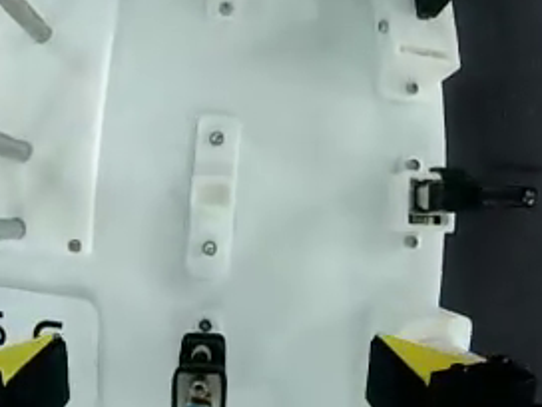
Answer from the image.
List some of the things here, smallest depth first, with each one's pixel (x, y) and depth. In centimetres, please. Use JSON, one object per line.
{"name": "white plastic bracket", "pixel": [218, 146], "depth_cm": 15.6}
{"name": "white plastic bracket", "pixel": [413, 170], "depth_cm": 15.8}

